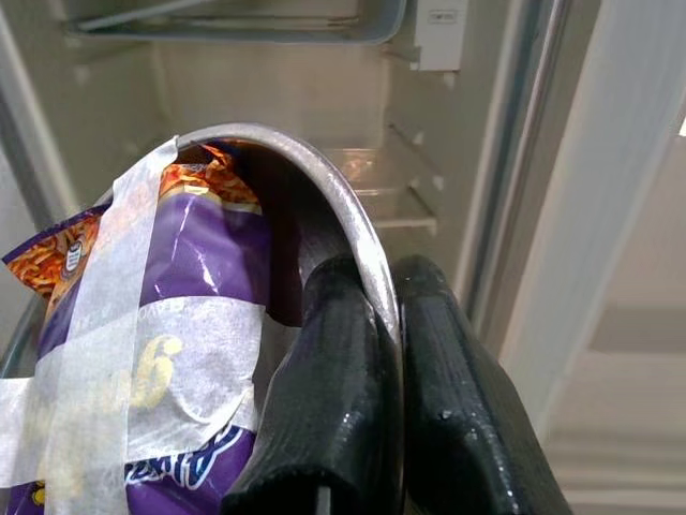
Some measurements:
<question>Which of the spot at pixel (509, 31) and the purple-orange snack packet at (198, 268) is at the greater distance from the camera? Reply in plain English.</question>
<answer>The spot at pixel (509, 31).</answer>
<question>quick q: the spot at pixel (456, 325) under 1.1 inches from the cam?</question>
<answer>no</answer>
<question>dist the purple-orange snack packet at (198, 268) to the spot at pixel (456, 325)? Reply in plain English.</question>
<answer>The distance is about 2.6 inches.</answer>
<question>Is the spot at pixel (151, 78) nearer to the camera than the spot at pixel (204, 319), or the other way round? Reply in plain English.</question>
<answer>The spot at pixel (204, 319), it seems.</answer>
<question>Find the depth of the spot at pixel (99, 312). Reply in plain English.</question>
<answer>It's about 4.3 inches away.</answer>
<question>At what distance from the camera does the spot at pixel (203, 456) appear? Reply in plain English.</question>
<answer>Its depth is about 3.5 inches.</answer>
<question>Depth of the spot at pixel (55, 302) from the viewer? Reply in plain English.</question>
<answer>Roughly 5.0 inches from the viewpoint.</answer>
